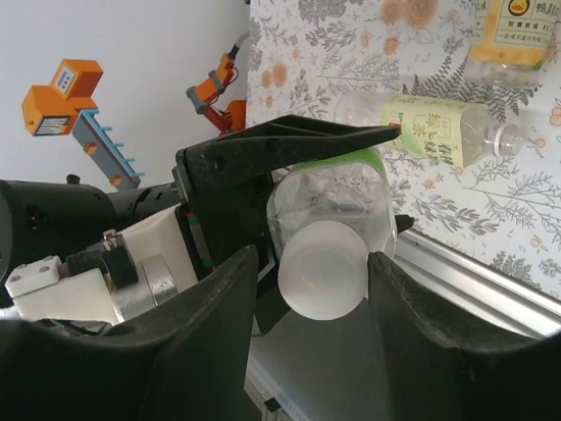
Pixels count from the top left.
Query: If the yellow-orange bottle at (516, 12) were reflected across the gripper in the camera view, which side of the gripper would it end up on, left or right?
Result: Left.
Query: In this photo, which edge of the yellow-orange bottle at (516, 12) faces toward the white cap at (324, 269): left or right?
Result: Left.
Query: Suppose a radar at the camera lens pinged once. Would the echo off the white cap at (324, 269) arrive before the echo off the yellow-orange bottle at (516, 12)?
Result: Yes.
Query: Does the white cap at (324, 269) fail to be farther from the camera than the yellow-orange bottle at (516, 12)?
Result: Yes.
